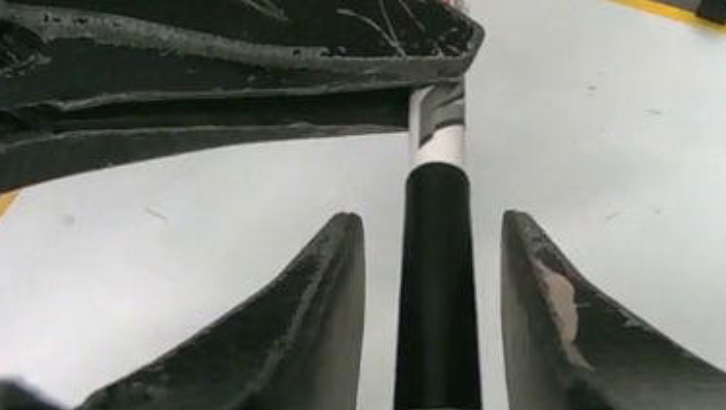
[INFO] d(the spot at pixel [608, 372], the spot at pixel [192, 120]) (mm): 79
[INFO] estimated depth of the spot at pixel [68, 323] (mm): 336
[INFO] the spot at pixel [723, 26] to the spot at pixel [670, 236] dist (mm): 97
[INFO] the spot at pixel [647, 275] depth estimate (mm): 291
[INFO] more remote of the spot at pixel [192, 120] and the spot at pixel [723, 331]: spot at pixel [723, 331]
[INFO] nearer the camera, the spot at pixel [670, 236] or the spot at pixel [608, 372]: spot at pixel [608, 372]
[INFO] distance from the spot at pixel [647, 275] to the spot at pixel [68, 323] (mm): 217
